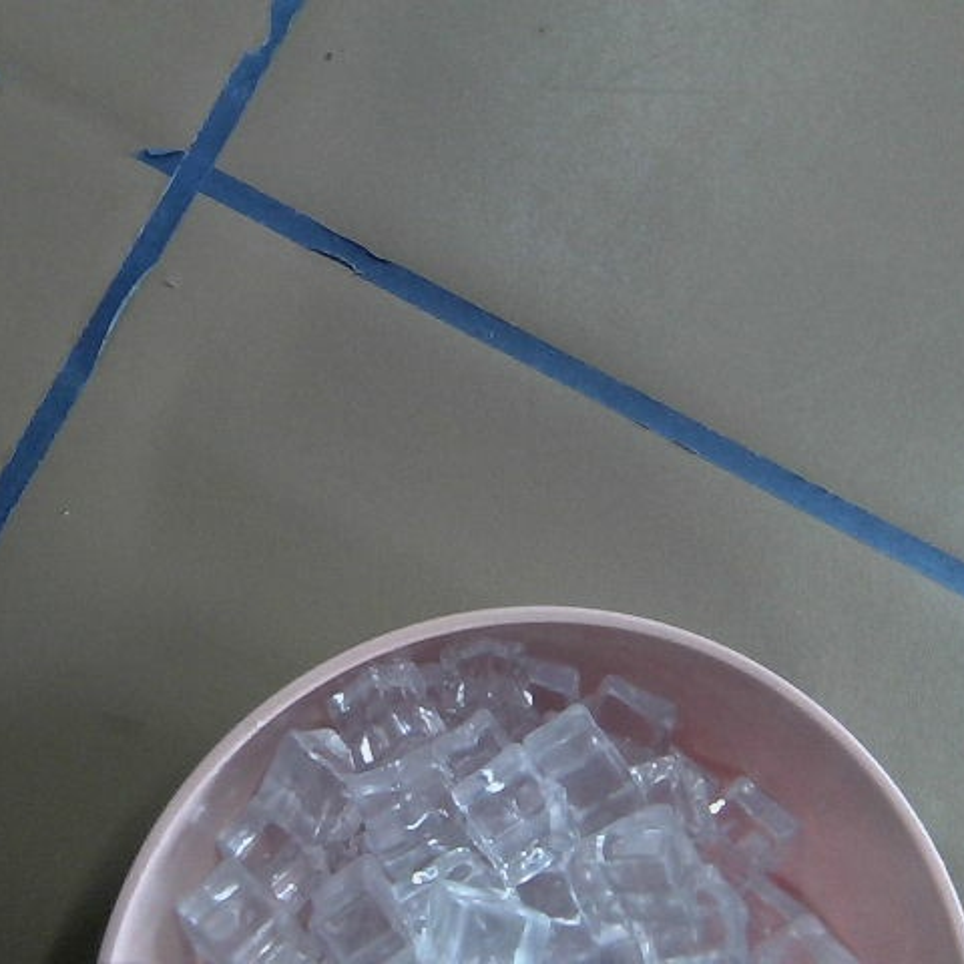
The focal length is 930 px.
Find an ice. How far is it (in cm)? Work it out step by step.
Location: (515, 812)
Endpoints: (482, 767), (551, 861)
Span in pixels = sqrt((551 - 482)**2 + (861 - 767)**2) = 117 px
True span ~ 2.9 cm
Distance from the camera = focal length * true span / span in pixels = 930 * 2.9 / 117 = 23.1 cm
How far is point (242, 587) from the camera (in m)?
0.306
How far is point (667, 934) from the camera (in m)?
0.236
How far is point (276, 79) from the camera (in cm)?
31.8
